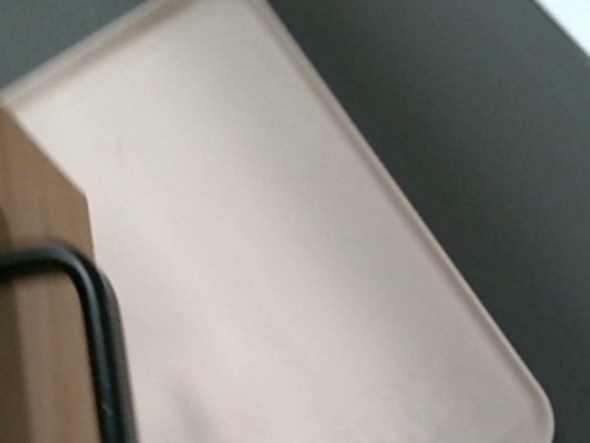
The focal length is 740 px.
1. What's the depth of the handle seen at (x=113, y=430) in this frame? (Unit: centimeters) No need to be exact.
18 cm
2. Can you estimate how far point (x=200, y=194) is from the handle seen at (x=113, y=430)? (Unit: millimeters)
315 mm
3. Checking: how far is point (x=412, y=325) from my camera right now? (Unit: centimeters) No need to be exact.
44 cm
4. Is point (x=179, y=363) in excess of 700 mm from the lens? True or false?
false
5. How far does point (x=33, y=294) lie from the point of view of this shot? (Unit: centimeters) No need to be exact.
21 cm
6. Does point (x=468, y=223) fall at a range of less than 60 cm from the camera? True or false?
true
